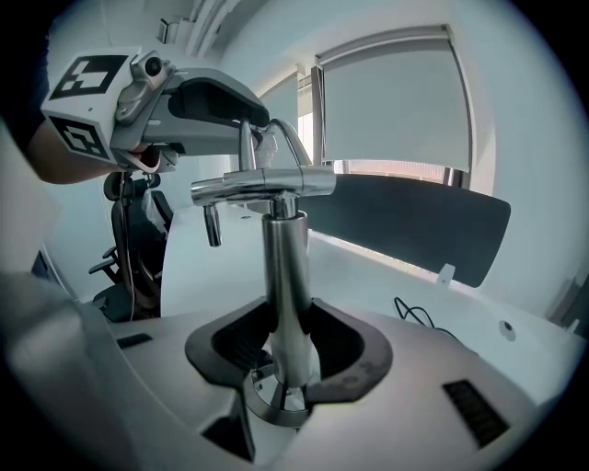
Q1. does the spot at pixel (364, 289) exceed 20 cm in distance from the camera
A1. yes

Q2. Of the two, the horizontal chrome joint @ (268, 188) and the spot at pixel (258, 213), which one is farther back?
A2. spot at pixel (258, 213)

